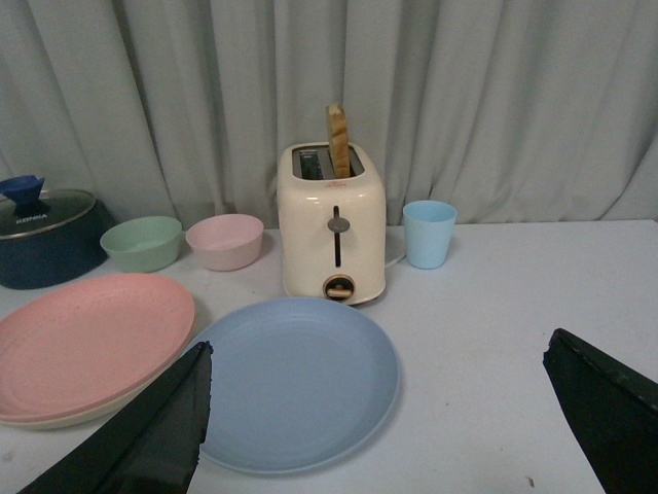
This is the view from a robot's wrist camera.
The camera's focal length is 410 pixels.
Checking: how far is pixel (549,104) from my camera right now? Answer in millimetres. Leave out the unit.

601

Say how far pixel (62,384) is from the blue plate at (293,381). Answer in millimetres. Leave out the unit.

246

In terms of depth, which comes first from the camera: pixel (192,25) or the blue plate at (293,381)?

blue plate at (293,381)

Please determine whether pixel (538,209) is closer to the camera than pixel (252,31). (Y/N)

N

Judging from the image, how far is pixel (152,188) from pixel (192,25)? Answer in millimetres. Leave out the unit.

263

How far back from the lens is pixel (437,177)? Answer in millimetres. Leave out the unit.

664

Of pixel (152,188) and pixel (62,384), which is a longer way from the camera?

pixel (152,188)

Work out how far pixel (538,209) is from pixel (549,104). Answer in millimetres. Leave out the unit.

184

